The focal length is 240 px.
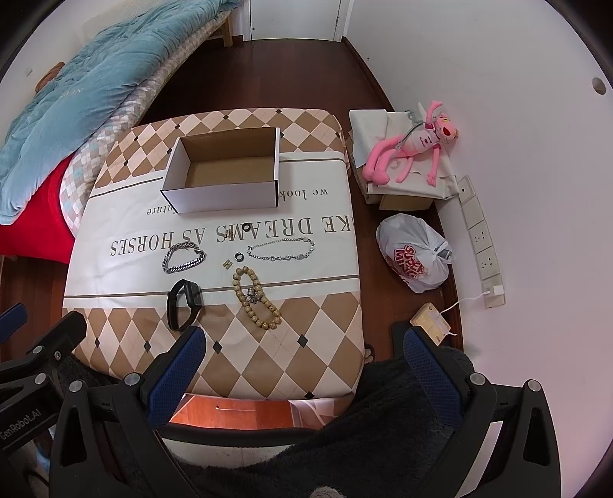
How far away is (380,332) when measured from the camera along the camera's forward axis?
775 millimetres

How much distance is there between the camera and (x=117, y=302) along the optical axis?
303 millimetres

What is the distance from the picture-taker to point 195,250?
34.0 centimetres

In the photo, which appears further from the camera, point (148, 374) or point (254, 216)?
point (254, 216)

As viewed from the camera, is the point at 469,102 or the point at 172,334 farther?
the point at 469,102

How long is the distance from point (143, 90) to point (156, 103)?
875mm

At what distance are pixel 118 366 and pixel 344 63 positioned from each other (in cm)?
216.6

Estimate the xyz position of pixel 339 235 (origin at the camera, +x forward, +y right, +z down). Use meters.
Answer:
(0.370, 0.055, -0.039)

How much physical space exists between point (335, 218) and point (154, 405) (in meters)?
0.358

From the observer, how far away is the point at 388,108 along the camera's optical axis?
3.616 ft

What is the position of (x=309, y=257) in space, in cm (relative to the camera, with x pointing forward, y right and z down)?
(35.5, 0.8, -0.4)

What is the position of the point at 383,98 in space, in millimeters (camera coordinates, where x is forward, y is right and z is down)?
(1122, 478, -975)

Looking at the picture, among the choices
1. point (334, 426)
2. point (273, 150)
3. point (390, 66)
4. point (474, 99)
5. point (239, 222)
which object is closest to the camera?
point (334, 426)

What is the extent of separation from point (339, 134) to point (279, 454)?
58.7 cm

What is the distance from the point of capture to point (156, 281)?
0.322m

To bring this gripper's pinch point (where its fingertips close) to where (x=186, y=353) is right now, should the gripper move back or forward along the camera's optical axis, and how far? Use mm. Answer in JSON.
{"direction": "back", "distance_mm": 43}

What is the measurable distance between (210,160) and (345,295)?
0.347 metres

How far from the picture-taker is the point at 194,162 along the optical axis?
0.395 meters

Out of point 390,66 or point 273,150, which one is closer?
point 273,150

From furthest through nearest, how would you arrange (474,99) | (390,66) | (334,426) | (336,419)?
1. (390,66)
2. (474,99)
3. (336,419)
4. (334,426)

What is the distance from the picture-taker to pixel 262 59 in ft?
4.341

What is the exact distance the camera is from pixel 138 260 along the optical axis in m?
0.330

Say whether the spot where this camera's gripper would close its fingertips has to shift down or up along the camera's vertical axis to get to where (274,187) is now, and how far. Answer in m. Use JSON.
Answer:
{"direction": "up", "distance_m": 0.140}

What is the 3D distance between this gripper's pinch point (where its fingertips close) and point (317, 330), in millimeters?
203

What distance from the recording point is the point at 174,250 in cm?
34.0

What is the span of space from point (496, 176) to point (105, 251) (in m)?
0.989

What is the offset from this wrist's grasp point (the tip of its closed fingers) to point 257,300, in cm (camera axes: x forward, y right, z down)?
(19.9, -6.7, 2.1)
